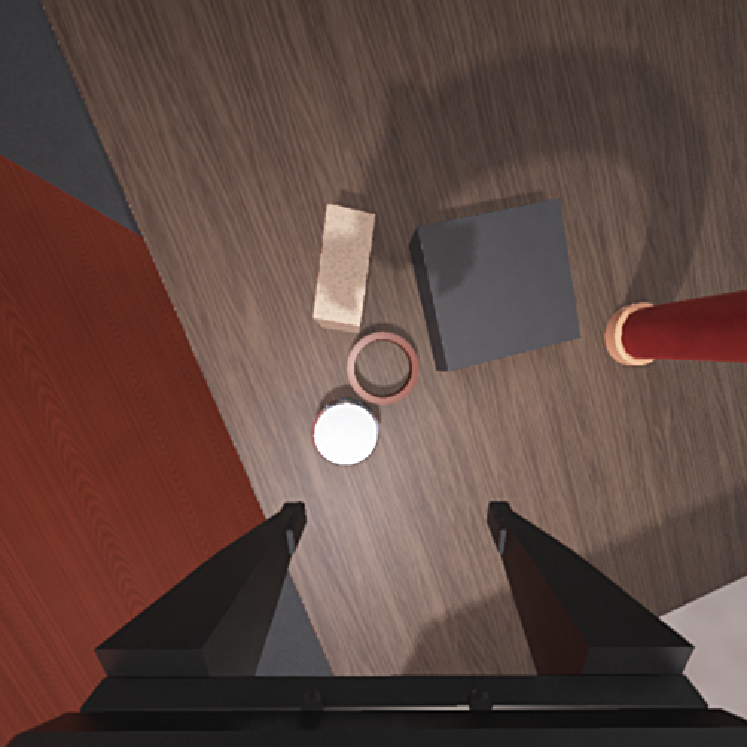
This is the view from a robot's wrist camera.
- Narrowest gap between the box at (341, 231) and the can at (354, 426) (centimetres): 8.7 centimeters
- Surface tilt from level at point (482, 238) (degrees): 0 deg
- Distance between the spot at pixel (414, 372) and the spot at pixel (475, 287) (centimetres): 12.6 centimeters
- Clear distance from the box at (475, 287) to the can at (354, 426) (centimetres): 10.5 centimeters
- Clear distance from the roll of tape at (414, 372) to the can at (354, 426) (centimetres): 0.6 centimeters
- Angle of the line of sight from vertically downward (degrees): 4 deg
